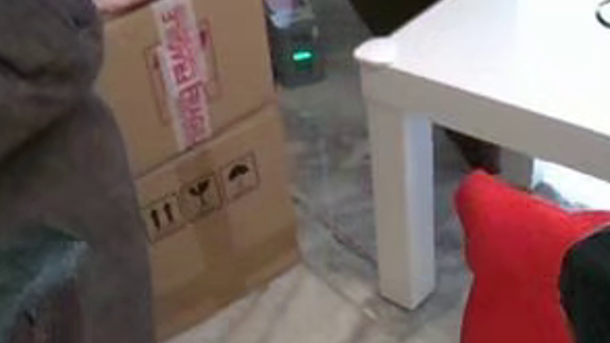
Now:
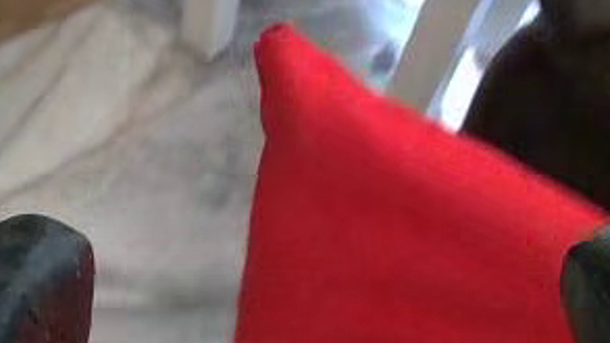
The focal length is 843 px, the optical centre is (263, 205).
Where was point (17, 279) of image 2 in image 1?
on the gripper
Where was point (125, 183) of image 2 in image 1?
out of view
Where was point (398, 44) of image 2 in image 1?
out of view
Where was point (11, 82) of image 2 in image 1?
out of view
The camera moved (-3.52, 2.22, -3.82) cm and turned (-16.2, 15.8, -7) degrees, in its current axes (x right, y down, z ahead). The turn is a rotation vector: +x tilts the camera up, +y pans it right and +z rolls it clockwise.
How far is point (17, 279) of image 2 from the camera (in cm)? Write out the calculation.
Same point in image 1: it moves with the camera, so can't triangulate
Estimated depth ≈ 8.2 cm
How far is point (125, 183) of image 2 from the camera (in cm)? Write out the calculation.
Same point in image 1: out of view, so can't triangulate
Estimated depth ≈ 95.4 cm
